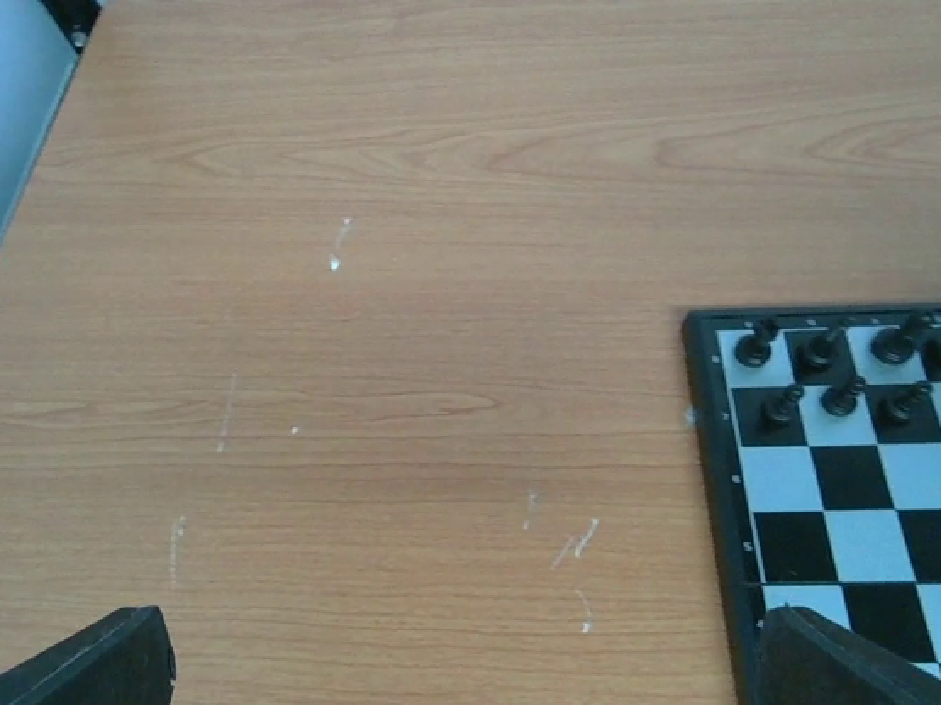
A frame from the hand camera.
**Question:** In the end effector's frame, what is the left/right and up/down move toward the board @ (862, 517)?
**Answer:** right 17.9 centimeters and down 9.6 centimeters

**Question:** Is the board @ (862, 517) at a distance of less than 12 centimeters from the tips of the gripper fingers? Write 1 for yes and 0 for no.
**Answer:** 0

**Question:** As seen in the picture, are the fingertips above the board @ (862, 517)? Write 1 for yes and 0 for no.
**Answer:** 0

